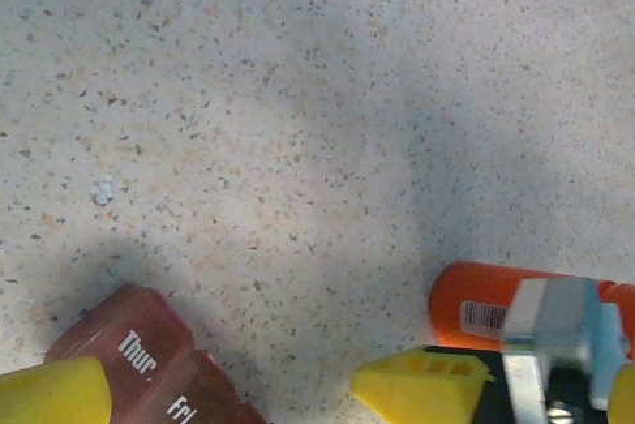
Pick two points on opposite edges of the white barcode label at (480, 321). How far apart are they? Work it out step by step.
Physical size ≈ 1.6 cm
Endpoints: (479, 334), (484, 303)
Size in pixels = sqrt((484 - 479)^2 + (334 - 303)^2) = 31 px
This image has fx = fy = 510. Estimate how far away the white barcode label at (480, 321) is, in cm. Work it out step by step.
Depth = focal length * physical size / size in pixels = 510 * 1.6 / 31 = 26.3 cm
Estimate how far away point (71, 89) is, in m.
0.168
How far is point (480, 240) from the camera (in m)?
0.318
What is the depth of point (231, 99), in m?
0.206
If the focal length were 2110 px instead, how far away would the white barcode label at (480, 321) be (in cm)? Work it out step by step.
Depth = focal length * physical size / size in pixels = 2110 * 1.6 / 31 = 108.9 cm
